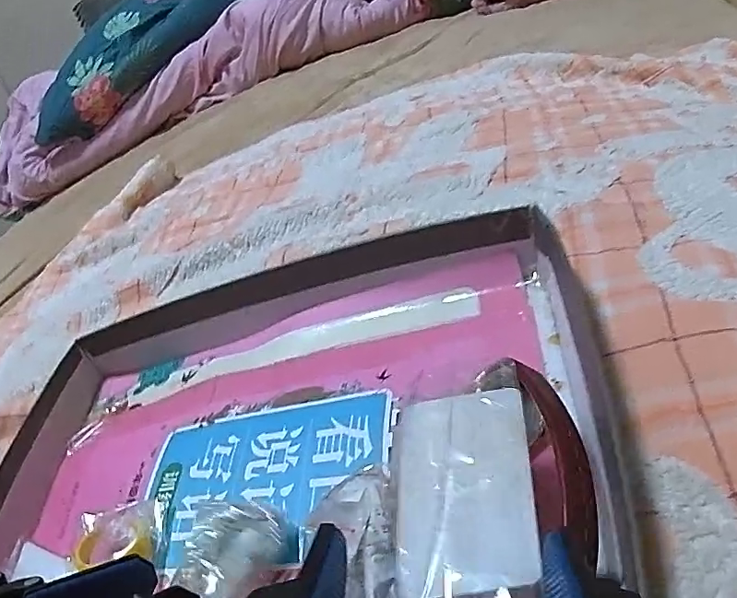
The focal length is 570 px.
Input: Estimate the distance between the camera and the white packet located at <469, 508>.
Output: 14.4 cm
Input: The red strap located at <564, 432> further away than the box located at <578, 348>? Reply YES or NO.
Output: NO
Input: How far off is the spot at pixel <478, 513> from whoever took this picture?
Output: 14.1 cm
Input: Checking: how far is the spot at pixel <340, 422> from my camera right now?
Output: 23.9 cm
